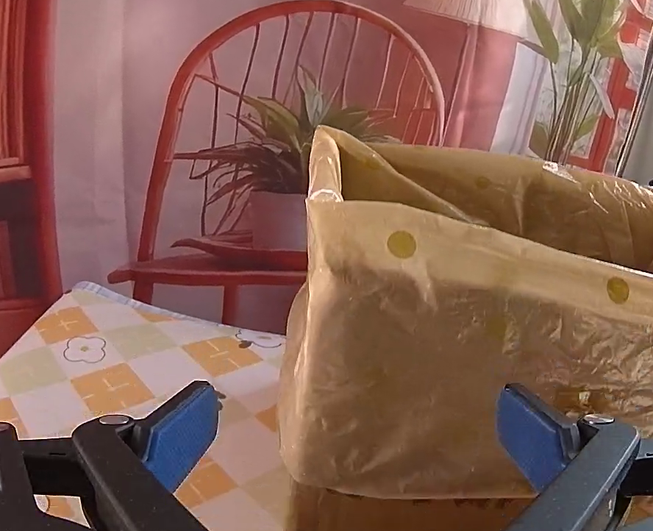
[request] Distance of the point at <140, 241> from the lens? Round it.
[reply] About 66 centimeters from the camera.
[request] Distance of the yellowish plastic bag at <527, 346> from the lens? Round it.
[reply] About 21 centimeters from the camera.
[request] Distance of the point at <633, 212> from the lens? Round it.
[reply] About 39 centimeters from the camera.
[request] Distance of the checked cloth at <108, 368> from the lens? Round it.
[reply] About 45 centimeters from the camera.
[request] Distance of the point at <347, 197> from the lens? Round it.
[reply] About 39 centimeters from the camera.
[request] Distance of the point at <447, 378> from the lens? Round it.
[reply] About 22 centimeters from the camera.
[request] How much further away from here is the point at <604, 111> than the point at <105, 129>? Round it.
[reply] 37 centimeters, approximately.
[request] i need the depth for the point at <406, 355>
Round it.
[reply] I'd say 22 centimeters.
